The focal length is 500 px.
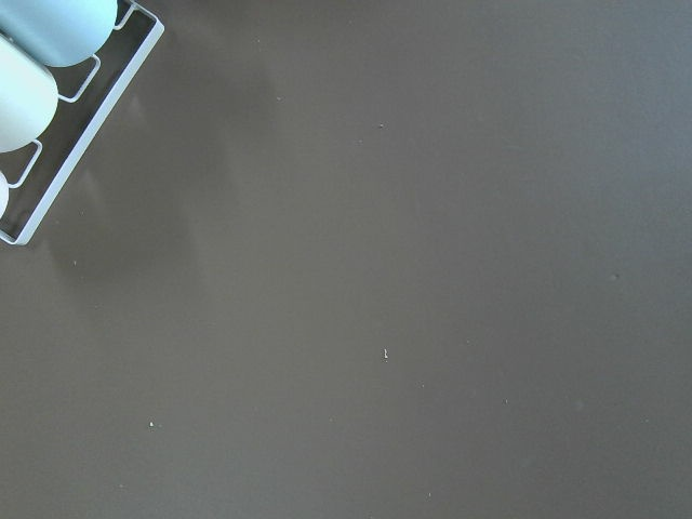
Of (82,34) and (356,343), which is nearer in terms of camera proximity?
(82,34)

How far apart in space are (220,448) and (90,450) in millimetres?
111

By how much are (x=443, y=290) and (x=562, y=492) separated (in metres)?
0.194

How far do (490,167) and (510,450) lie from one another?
0.236 metres

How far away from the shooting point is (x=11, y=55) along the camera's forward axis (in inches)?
12.39

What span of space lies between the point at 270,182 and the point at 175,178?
81 mm

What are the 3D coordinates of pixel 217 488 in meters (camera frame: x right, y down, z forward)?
(-0.108, 0.190, 0.422)

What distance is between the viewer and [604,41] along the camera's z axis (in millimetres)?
419

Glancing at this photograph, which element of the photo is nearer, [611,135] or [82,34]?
[82,34]

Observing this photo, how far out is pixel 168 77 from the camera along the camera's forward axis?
0.428 meters

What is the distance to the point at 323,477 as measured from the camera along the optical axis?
0.420 meters

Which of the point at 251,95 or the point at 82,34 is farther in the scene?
the point at 251,95

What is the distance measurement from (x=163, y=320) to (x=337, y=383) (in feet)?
0.512

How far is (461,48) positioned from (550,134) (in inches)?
4.11

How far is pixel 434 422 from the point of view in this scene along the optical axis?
0.418 metres

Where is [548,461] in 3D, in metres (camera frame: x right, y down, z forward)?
(0.167, 0.165, 0.416)

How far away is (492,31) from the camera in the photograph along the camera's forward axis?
0.421m

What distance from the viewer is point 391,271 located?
0.421m

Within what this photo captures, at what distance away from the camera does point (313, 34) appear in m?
0.425

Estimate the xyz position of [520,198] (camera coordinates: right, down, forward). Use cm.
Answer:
(14.5, -5.3, 41.9)

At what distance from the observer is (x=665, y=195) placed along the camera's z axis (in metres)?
0.416
